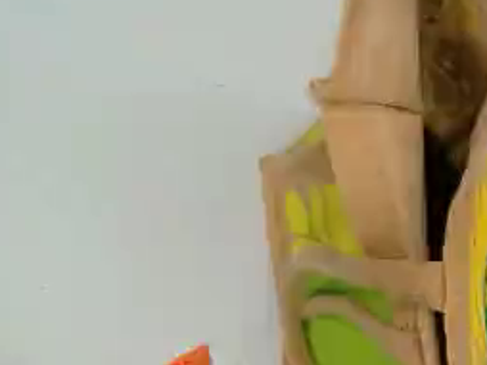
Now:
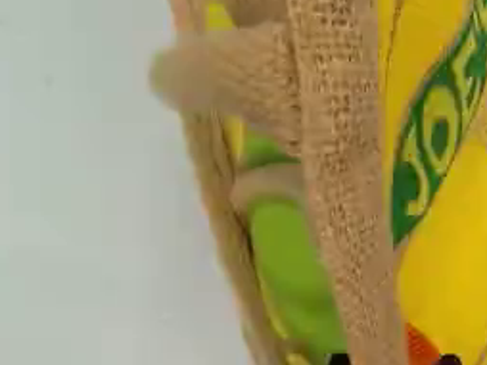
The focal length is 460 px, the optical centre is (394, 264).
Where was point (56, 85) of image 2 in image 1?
[176, 236]
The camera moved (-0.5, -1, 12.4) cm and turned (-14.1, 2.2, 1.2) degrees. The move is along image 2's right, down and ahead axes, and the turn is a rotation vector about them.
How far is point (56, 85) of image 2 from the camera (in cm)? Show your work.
Same point in image 1: (176, 236)
Lens distortion: small
With the camera's turn undone = (176, 236) rotated by (14.1, -2.2, -1.2) degrees = (141, 122)
Parallax in x = 141 - 56 = 85 px
Pixels from centre = 141 - 394 = -253 px
Depth = (focal length * move right - pixels from centre * move ahead) / parallax = (460 * (-0.5) - (-253) * 12.4) / 85 = (-230 - (-3137.2)) / 85 = 2907.2 / 85 = 34.2 cm
